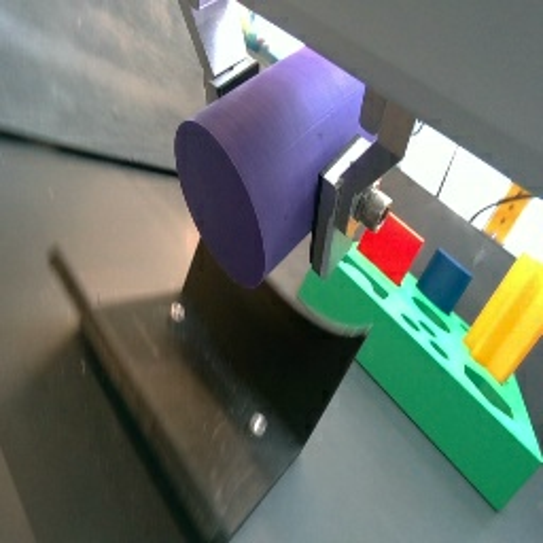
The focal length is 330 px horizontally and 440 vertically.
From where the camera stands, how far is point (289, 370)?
0.200 m

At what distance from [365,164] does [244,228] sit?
44mm

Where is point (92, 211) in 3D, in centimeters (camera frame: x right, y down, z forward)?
(-14.0, -3.6, 26.5)

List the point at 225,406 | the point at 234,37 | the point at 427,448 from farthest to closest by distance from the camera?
1. the point at 427,448
2. the point at 225,406
3. the point at 234,37

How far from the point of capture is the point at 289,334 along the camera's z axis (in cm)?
19.9

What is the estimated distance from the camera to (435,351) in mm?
328

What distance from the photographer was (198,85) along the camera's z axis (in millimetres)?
473

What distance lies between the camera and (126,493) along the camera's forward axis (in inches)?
5.35

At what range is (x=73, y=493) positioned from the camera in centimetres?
12.6

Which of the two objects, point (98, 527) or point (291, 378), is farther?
point (291, 378)

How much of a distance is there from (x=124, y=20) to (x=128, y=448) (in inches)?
14.69

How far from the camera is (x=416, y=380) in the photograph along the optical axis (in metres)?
0.304

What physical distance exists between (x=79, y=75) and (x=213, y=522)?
331mm

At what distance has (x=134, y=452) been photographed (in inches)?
5.87

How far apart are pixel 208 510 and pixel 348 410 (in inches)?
6.03

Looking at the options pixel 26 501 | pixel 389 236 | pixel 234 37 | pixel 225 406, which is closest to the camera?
pixel 26 501

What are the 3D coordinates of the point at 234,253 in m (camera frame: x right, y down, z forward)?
(-0.012, -0.005, 0.134)

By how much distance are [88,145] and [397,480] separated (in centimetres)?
34.7

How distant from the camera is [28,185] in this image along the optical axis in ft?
0.801

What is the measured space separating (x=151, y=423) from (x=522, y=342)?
368mm

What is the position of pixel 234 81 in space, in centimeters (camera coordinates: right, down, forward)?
(-1.3, -6.1, 14.2)

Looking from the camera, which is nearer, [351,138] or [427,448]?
[351,138]

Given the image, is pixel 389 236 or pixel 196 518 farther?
pixel 389 236
